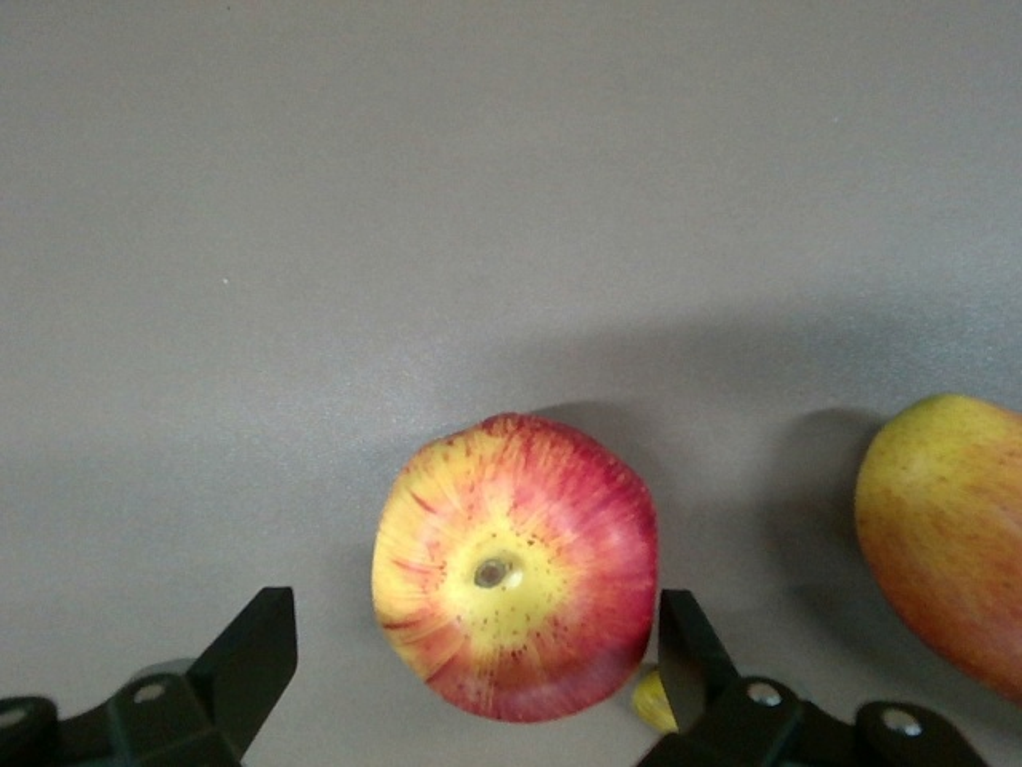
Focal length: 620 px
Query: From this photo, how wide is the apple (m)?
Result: 0.063 m.
